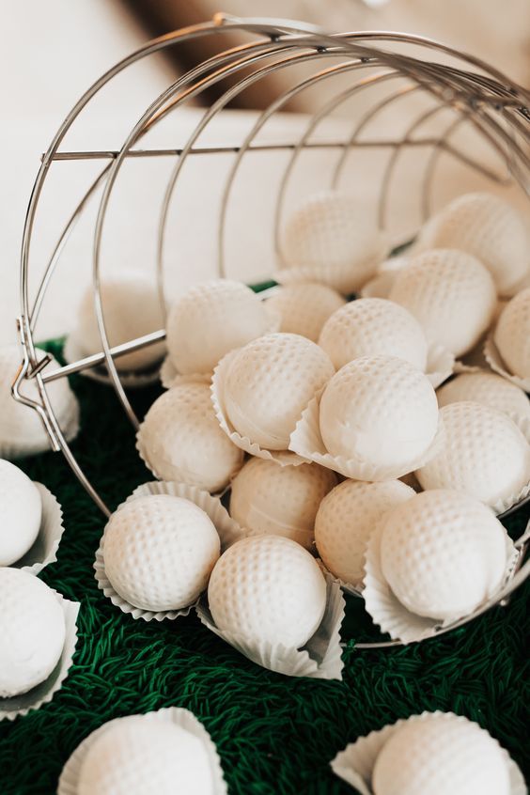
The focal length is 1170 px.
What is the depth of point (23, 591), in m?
0.379
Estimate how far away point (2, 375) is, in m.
0.473
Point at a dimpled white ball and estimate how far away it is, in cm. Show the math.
Position in the image: (443, 553)
Endpoints: (419, 494), (466, 615)
Apparent size = √((466 - 419)² + (615 - 494)²) = 130 px
Physical size ≈ 4.1 cm
Distance from the camera = focal length × physical size / apparent size = 1170 × 4.1 / 130 = 36.9 cm
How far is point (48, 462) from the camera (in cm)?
49.7
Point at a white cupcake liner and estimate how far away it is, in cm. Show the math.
Position in the image: (343, 465)
Endpoints: (290, 435), (422, 465)
Apparent size = √((422 - 290)² + (465 - 435)²) = 135 px
Physical size ≈ 4.7 cm
Distance from the camera = focal length × physical size / apparent size = 1170 × 4.7 / 135 = 40.7 cm
